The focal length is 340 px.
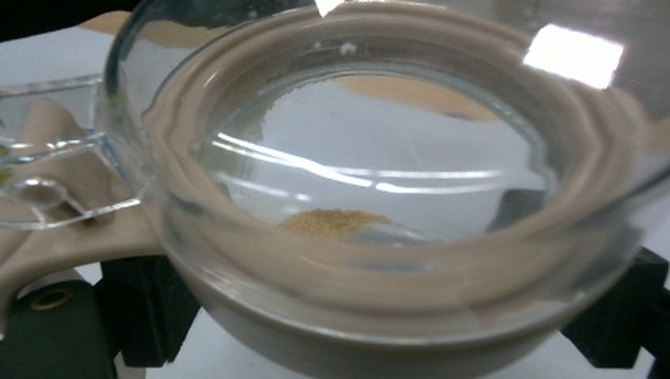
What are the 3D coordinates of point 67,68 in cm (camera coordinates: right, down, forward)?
(-27.8, -12.5, 35.5)

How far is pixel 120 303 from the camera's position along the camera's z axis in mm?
65

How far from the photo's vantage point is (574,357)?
5.00 inches

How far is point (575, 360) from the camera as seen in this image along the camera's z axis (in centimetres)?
12.6

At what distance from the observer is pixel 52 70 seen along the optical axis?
35.4 centimetres

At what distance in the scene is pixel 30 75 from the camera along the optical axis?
353 millimetres

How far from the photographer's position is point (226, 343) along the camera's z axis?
147 millimetres

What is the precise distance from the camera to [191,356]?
146 mm

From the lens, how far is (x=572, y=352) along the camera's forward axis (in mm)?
125

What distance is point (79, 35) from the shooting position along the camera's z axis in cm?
41.0
